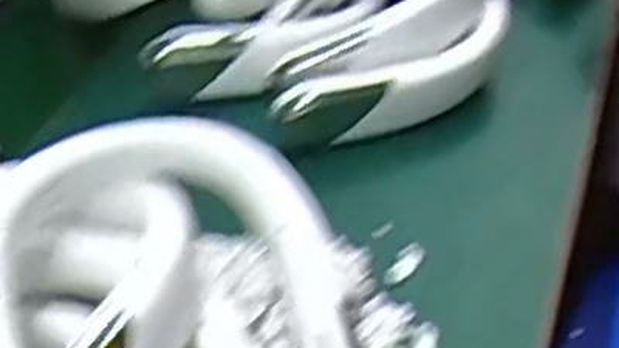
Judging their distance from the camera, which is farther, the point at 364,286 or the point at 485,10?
the point at 485,10

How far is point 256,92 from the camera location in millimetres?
815

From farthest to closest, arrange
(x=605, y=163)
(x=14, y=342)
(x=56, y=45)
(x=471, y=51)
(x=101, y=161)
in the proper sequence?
(x=605, y=163)
(x=56, y=45)
(x=471, y=51)
(x=101, y=161)
(x=14, y=342)

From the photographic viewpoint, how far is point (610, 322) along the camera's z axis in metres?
1.05

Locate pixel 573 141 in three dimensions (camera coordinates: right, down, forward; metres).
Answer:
(0.191, -0.024, 0.795)

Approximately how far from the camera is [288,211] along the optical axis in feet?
1.89

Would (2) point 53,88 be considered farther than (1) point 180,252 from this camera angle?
Yes

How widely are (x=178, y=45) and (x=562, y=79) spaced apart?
0.29 m

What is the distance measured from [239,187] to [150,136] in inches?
2.20

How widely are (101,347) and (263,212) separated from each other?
119 millimetres

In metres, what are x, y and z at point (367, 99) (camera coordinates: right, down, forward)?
(0.041, -0.053, 0.785)

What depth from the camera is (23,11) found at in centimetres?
94.9

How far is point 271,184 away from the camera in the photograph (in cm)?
57.9

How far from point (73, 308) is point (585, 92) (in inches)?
17.06

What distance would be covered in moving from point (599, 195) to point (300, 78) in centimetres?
42.7

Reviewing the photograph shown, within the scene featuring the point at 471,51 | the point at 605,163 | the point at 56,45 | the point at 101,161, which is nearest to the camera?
the point at 101,161

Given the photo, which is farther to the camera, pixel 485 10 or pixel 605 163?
pixel 605 163

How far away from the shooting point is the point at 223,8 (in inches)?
34.35

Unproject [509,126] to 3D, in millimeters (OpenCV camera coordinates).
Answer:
(150, -36, 825)

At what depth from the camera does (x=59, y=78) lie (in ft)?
3.17

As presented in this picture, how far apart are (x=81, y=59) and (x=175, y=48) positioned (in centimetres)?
17.6

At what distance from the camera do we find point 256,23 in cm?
86.6

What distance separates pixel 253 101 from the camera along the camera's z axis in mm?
814
